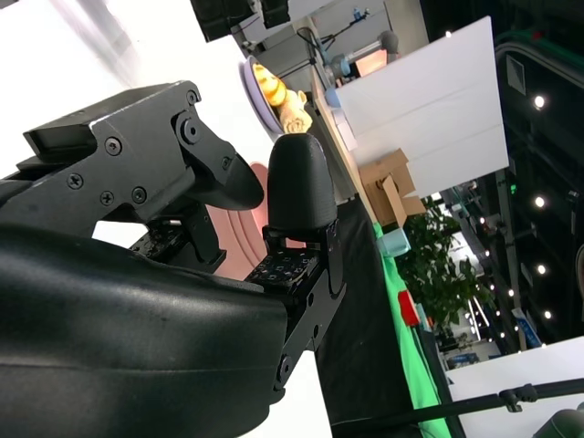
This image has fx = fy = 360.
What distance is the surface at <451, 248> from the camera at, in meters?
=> about 4.22 metres
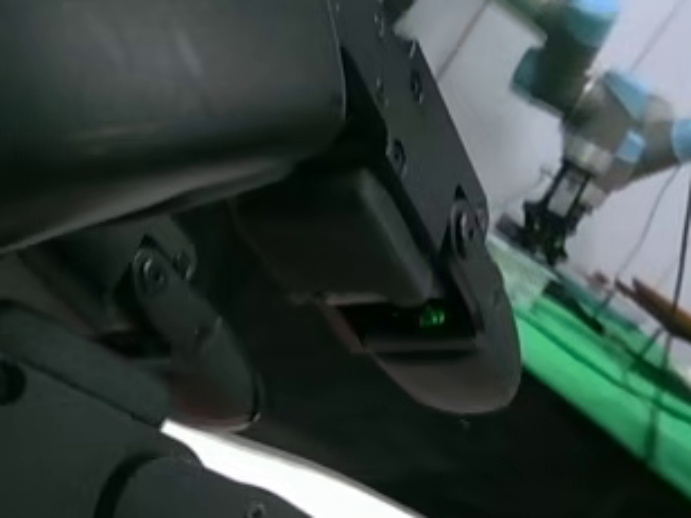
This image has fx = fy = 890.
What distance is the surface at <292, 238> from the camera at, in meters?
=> about 0.12 metres
